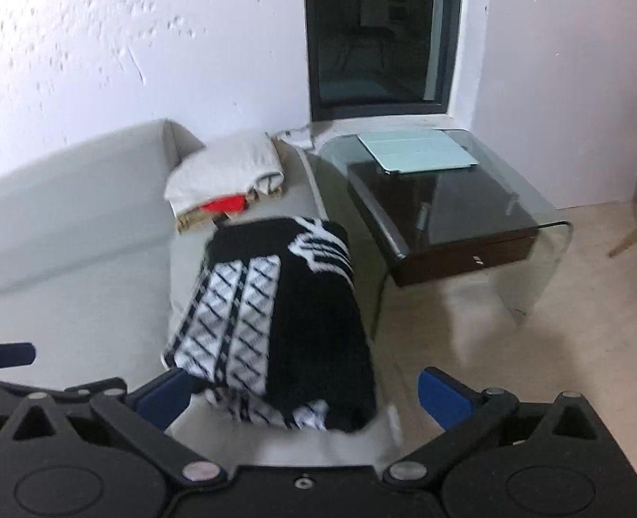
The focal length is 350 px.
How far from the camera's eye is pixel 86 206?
705 millimetres

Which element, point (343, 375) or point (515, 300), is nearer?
point (343, 375)

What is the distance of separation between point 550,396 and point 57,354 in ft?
3.996

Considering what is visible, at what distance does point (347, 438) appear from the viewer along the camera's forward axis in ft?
1.280

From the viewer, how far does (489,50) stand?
0.803m

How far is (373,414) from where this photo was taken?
36.3cm

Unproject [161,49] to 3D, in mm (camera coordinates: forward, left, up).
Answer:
(659, 355, 498)

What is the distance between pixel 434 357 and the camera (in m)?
0.905

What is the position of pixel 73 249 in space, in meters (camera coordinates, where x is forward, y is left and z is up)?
(0.727, 0.609, 0.035)

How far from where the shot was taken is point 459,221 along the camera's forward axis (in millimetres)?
691

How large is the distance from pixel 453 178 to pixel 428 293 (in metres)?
0.400

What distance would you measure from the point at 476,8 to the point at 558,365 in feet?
3.491

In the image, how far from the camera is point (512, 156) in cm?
106.6

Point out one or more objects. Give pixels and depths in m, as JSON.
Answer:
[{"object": "folded black-and-white patterned sweater", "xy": [290, 320], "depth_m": 0.401}]

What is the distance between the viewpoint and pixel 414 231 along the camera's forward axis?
0.678 m

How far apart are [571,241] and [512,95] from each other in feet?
2.275

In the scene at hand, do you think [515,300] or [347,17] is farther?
[515,300]
